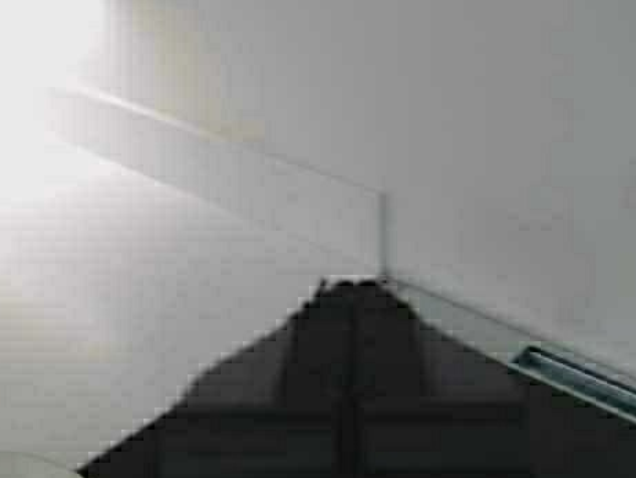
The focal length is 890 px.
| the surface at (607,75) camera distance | 73.3 centimeters |
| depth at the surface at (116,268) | 103.8 centimeters |
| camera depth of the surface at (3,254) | 107.0 centimeters |
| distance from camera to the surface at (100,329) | 92.7 centimeters |
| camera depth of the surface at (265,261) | 104.8 centimeters |
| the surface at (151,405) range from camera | 81.4 centimeters |
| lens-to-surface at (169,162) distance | 120.7 centimeters |
